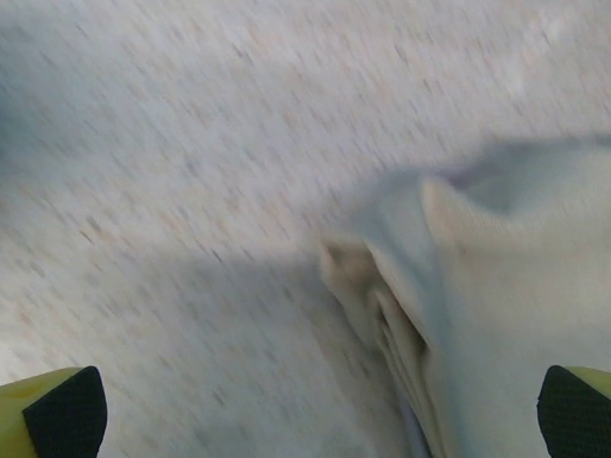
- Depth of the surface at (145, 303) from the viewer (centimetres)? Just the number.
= 16.7
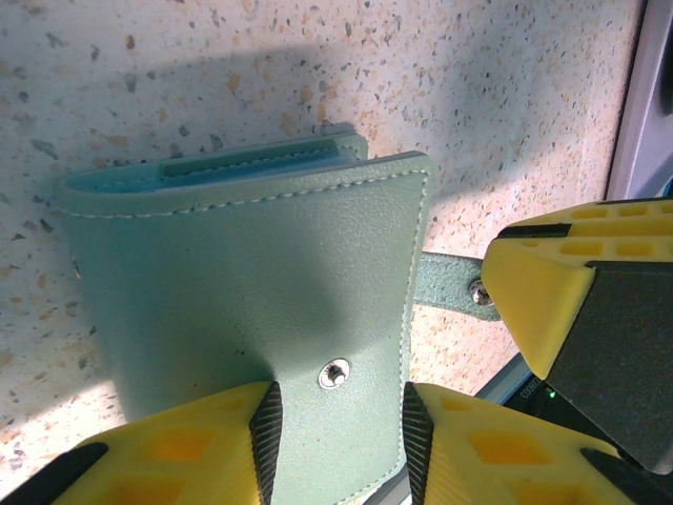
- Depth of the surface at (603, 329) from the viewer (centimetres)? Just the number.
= 10.0
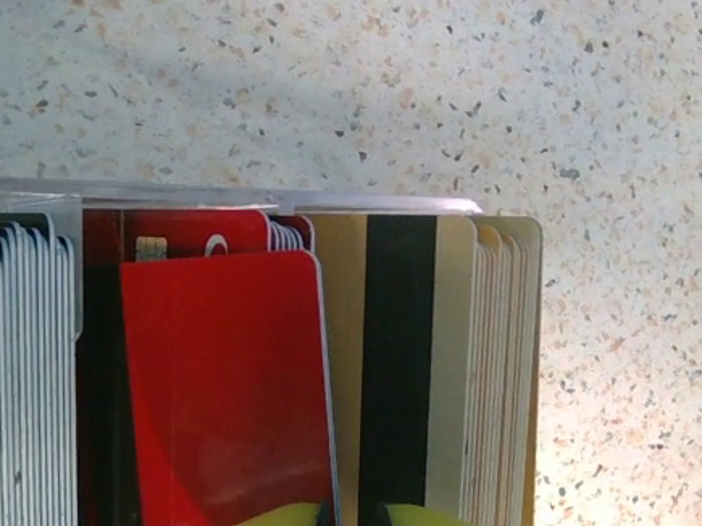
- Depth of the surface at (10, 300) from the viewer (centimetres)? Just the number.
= 9.1
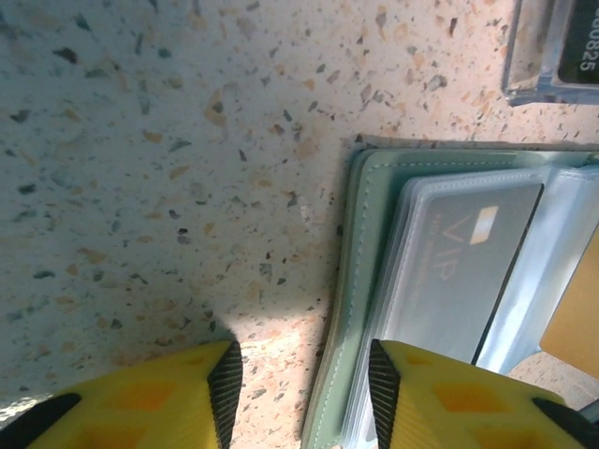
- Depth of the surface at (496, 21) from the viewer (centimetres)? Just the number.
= 8.6
